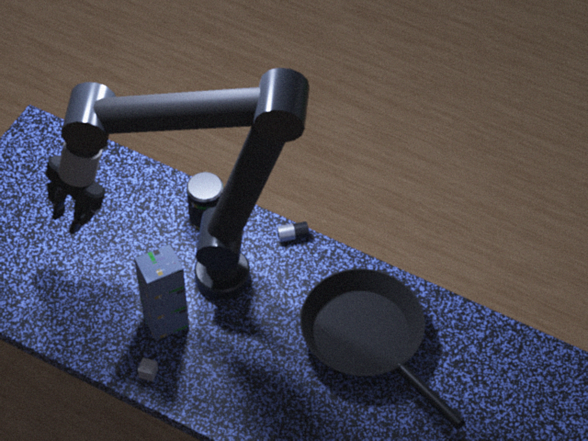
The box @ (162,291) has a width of 0.09 meters.
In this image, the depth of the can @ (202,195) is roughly 2.56 meters.
